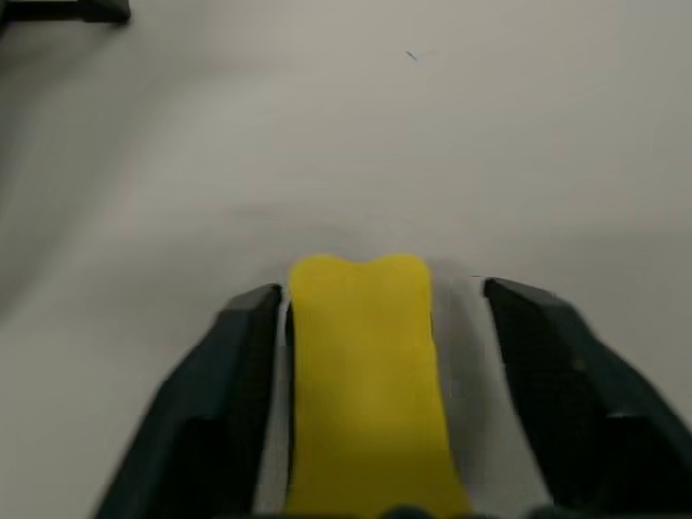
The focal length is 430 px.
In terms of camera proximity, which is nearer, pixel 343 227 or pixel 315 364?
pixel 315 364

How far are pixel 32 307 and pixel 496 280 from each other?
0.393 ft

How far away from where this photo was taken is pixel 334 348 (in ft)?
0.307

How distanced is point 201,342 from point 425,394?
0.156 feet

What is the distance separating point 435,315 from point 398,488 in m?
0.048

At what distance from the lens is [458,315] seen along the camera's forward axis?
0.377 ft

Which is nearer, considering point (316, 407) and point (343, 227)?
point (316, 407)

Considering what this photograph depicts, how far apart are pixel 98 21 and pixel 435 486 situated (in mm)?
190

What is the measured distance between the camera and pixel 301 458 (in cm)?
8.2

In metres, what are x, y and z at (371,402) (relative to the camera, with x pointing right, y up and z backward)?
(0.006, -0.030, -0.088)

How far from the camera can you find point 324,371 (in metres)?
0.091

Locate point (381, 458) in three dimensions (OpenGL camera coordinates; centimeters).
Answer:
(0.8, -3.9, -8.2)

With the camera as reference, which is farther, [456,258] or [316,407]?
[456,258]

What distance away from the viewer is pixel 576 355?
0.069 m

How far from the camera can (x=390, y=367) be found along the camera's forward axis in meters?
0.093

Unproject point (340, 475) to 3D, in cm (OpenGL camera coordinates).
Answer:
(0.0, -4.1, -8.0)

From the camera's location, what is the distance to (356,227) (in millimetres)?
128

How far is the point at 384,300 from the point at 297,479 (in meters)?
0.042

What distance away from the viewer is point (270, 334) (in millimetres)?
91

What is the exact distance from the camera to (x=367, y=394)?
0.089 meters

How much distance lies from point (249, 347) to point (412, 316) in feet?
0.136
